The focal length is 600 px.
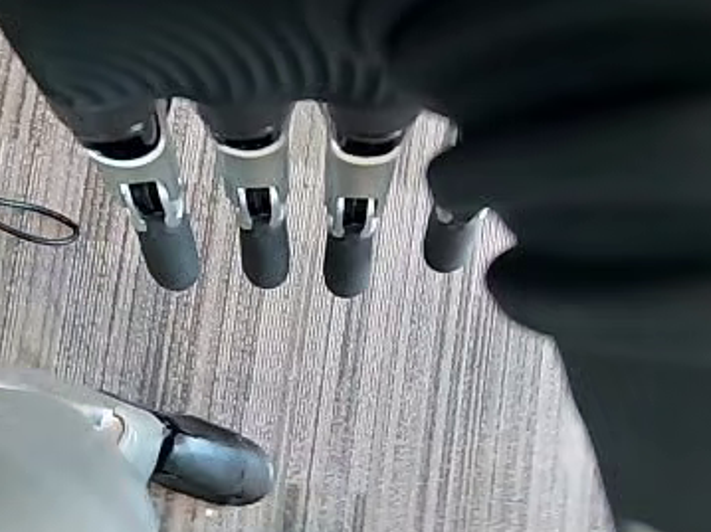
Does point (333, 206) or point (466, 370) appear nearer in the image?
point (333, 206)

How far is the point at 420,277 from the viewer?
2.035 feet

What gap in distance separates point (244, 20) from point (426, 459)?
562 mm

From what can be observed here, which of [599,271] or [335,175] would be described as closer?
[599,271]

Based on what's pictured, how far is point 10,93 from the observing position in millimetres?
527

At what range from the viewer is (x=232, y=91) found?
87 mm

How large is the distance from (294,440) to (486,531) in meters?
0.217

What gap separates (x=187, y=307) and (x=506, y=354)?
328 mm

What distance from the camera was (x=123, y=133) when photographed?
0.121 metres

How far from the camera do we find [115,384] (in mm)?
510

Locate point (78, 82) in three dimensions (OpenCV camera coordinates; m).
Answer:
(-0.040, -0.026, 0.087)

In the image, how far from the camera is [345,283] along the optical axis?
0.190 meters

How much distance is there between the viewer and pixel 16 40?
8.1 centimetres

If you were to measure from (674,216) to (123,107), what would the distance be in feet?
0.273

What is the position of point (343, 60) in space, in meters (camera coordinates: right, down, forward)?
(-0.002, -0.025, 0.079)

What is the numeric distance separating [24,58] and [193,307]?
474mm

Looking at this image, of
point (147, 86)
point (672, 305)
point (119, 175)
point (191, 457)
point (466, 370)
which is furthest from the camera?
point (466, 370)

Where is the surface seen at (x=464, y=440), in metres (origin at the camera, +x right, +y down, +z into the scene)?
(0.109, 0.176, 0.599)

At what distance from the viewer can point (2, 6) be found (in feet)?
0.245

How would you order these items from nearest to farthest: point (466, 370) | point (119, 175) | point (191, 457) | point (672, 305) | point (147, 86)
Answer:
1. point (672, 305)
2. point (147, 86)
3. point (119, 175)
4. point (191, 457)
5. point (466, 370)

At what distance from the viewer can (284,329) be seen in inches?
22.30

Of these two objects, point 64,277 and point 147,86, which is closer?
point 147,86

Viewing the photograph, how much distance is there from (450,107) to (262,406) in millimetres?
508
